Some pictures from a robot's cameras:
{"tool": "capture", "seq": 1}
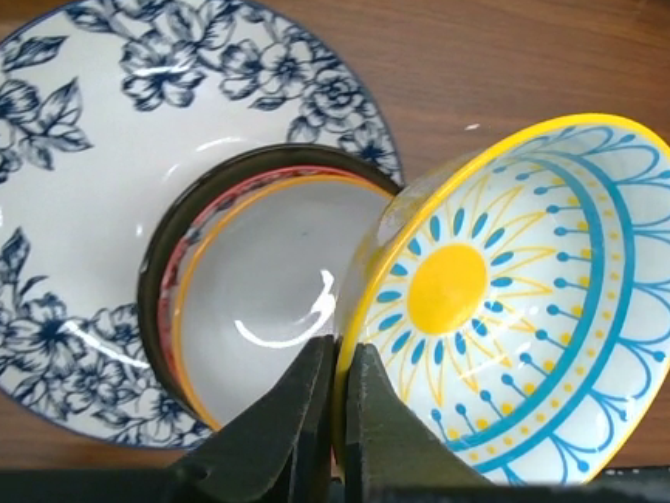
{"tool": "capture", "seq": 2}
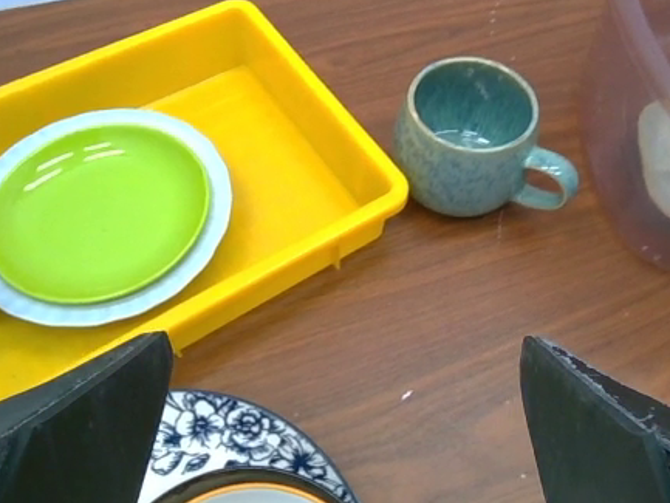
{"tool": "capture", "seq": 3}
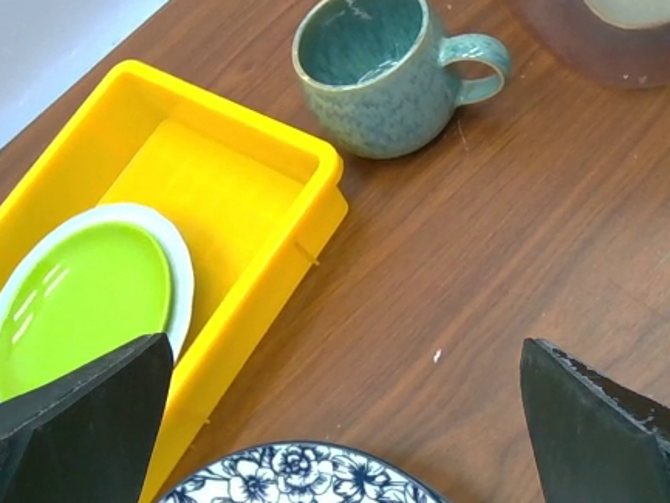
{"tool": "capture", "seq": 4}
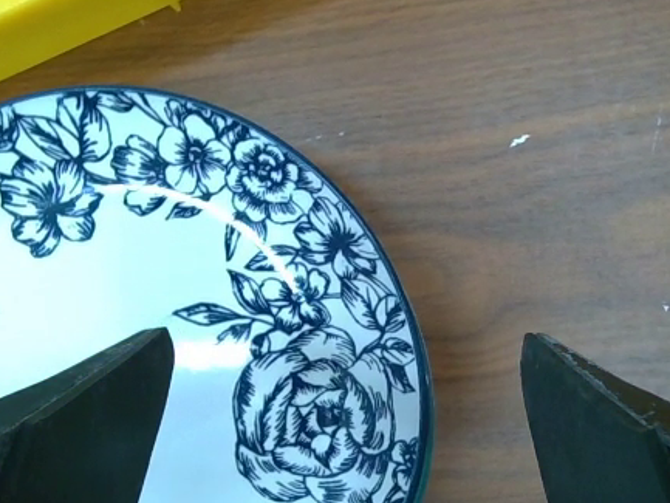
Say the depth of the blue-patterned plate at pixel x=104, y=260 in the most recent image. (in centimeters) About 22.4 centimeters.
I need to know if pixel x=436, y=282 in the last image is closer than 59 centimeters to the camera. yes
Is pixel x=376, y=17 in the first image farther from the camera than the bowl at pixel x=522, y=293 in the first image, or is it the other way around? Pixel x=376, y=17 in the first image lies farther out.
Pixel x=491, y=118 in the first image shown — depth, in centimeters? 37.6 centimeters or so.
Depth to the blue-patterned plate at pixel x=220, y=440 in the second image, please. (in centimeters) I'd say 34.2 centimeters.
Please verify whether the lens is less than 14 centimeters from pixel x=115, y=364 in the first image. no
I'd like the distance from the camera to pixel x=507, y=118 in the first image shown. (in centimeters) 37.9 centimeters, roughly.
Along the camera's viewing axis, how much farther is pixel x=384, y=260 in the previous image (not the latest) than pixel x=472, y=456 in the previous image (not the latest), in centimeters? 7.2 centimeters, approximately.
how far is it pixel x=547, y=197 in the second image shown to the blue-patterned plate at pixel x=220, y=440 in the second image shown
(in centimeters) Close to 27.8 centimeters.
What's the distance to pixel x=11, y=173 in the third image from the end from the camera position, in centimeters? Close to 44.2 centimeters.
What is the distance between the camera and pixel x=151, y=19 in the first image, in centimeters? 26.8 centimeters, roughly.
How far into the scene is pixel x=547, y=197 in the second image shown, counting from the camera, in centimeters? Roughly 43.2 centimeters from the viewpoint.
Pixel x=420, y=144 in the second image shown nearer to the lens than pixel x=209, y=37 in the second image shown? yes
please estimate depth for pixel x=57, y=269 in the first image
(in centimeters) 28.6 centimeters or so.
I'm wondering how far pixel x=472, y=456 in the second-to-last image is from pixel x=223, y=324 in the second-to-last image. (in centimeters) Just about 15.9 centimeters.
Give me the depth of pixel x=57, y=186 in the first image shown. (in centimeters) I'd say 27.9 centimeters.
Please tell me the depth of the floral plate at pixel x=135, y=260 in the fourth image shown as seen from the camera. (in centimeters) 22.3 centimeters from the camera.
